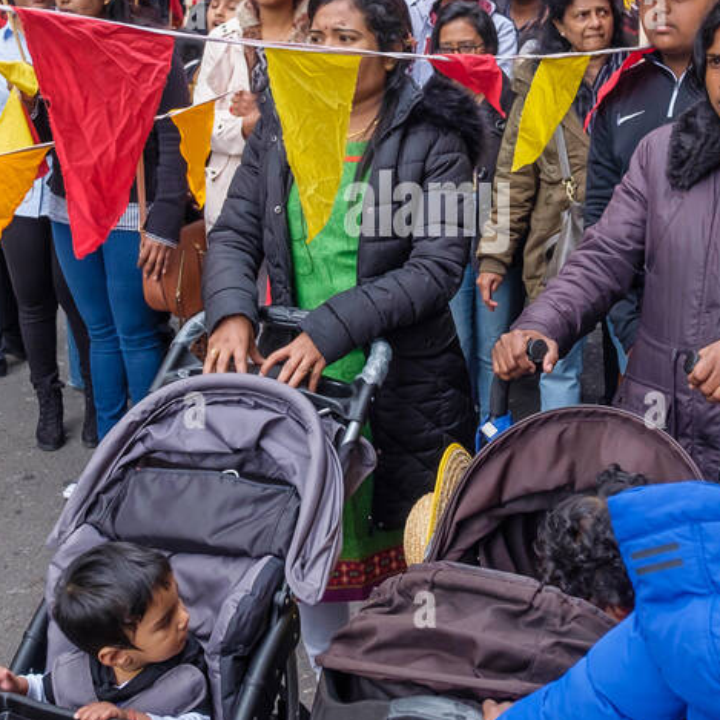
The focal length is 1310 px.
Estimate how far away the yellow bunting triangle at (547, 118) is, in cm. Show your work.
Edge pixels: (566, 54), (522, 169)
Physical size ≈ 42.3 cm
Size in pixels = √((566 - 522)² + (169 - 54)²) = 123 px
Distance = focal length · physical size / size in pixels = 1310 · 42.3 / 123 = 450.5 cm
